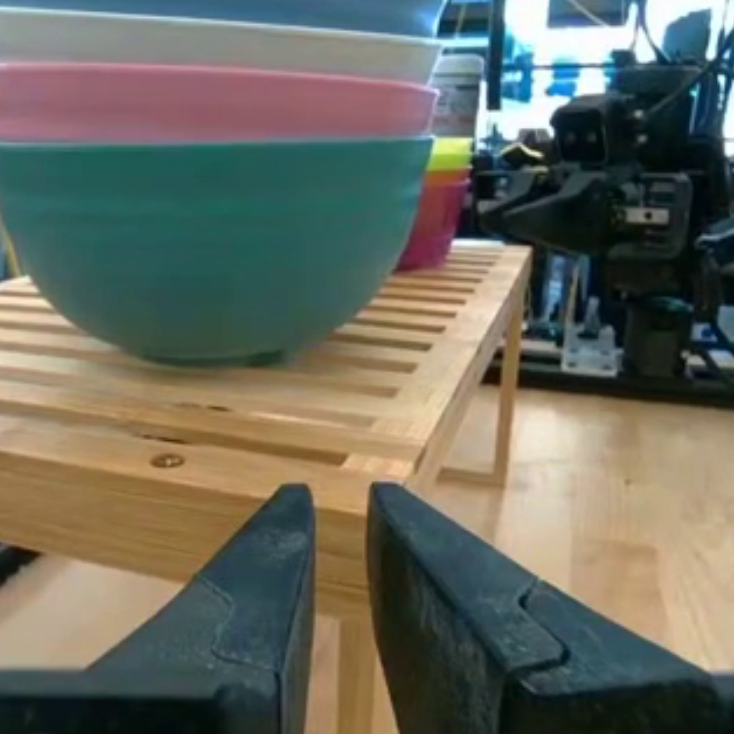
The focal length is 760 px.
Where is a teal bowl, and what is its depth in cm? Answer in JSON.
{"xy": [209, 251], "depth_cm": 19.7}
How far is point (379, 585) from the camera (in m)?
0.096
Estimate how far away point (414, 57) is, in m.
0.207
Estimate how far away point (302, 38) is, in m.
0.180
